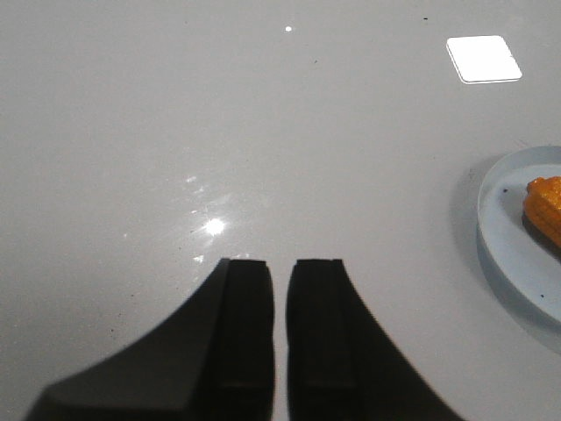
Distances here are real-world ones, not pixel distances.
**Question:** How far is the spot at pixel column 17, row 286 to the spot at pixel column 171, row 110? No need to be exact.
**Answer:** 22 cm

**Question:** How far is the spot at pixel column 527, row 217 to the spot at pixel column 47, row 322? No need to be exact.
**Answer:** 42 cm

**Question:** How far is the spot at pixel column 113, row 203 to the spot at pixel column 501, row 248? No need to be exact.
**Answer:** 35 cm

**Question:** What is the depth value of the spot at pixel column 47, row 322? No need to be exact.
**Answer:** 34 cm

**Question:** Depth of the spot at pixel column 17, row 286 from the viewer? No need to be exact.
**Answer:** 35 cm

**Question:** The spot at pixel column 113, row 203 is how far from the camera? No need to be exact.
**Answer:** 39 cm

